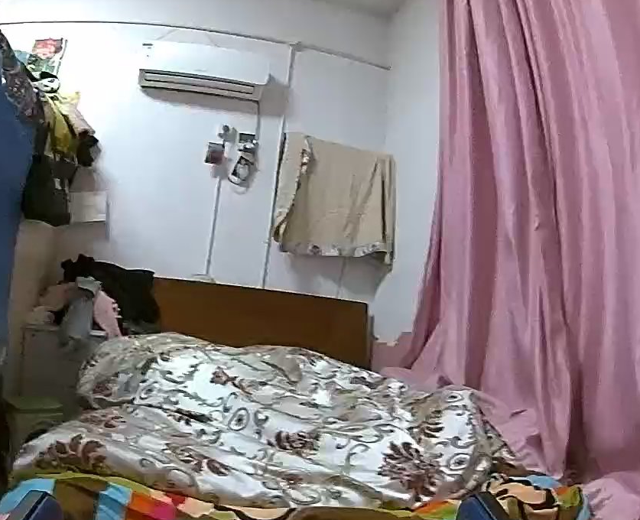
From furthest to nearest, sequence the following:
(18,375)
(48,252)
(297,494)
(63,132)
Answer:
(48,252) > (63,132) > (18,375) > (297,494)

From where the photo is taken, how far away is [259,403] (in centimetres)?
120.6

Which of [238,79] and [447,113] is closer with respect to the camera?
[447,113]

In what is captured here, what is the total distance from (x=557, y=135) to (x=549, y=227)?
0.340 meters

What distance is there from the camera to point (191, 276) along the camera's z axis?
269.4 centimetres

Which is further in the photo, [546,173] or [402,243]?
[402,243]

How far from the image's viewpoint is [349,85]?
126.90 inches

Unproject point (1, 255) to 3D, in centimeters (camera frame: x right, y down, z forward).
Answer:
(-114.3, -7.3, 142.8)

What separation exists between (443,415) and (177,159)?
7.276 ft

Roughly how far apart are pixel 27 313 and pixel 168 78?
1665 millimetres

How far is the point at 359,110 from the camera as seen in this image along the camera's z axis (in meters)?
3.213

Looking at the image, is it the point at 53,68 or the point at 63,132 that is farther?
the point at 53,68

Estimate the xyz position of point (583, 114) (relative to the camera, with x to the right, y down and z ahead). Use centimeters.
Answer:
(91.2, -54.6, 139.3)

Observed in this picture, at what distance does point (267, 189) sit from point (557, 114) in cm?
184.5

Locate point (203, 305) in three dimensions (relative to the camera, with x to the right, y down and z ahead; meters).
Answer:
(-0.663, 0.252, 2.604)

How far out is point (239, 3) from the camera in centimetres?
307.0

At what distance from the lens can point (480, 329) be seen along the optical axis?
176.2cm

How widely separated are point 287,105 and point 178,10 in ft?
3.550

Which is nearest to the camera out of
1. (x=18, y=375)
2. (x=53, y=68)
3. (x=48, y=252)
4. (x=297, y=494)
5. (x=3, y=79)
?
(x=297, y=494)

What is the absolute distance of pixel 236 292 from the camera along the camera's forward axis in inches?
106.38

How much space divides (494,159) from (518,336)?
707mm

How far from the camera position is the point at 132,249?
2.605 m

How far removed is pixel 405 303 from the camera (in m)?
2.635
